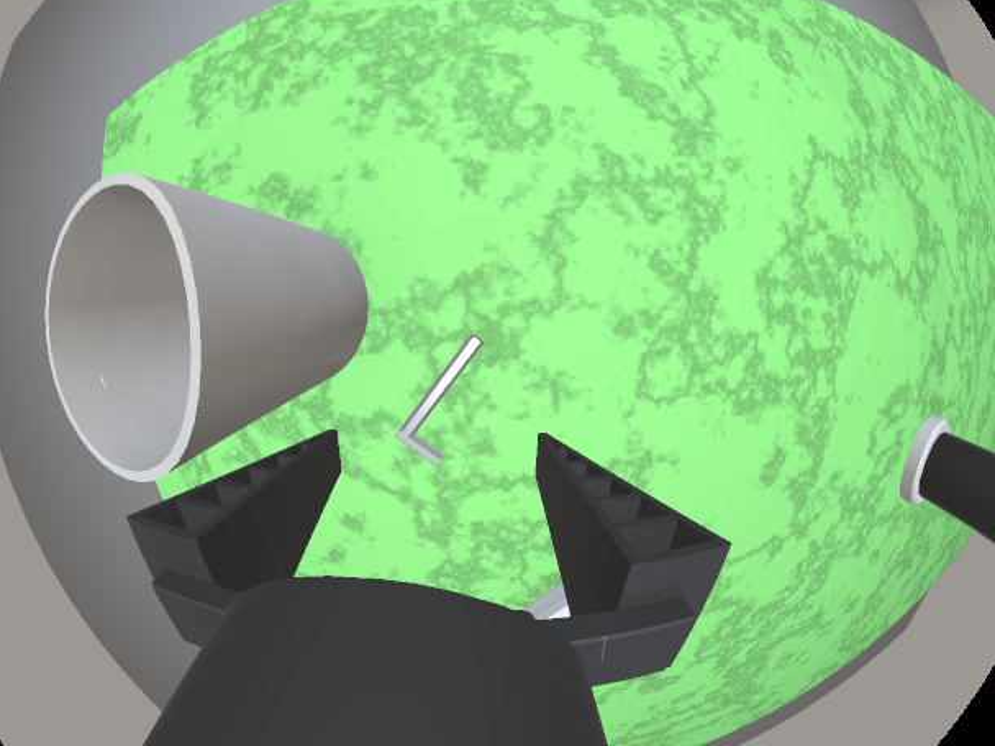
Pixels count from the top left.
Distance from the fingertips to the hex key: 49 mm.
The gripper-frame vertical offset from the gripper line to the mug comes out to 52 mm up.
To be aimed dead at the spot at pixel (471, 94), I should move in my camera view up.
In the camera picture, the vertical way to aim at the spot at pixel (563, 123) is up.
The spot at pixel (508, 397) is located 61 mm from the end effector's fingertips.
